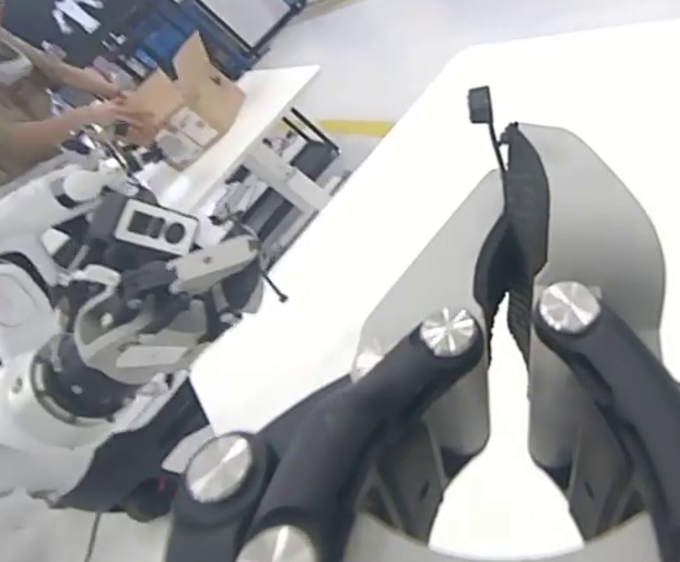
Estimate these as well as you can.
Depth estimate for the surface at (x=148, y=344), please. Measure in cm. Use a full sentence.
Along the camera's viewing axis, the surface at (x=148, y=344) is 45.1 cm out.
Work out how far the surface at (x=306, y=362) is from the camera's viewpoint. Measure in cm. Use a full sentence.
The surface at (x=306, y=362) appears at a camera distance of 64.5 cm.
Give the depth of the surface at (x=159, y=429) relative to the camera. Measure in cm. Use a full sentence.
The surface at (x=159, y=429) sits 201.0 cm from the camera.
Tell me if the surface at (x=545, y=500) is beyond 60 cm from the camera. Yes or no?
No
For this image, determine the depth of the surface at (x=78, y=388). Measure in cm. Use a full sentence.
The range from the camera to the surface at (x=78, y=388) is 47.1 cm.
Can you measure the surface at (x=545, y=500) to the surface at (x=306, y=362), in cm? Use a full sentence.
As the crow flies, the surface at (x=545, y=500) to the surface at (x=306, y=362) is 33.3 cm.
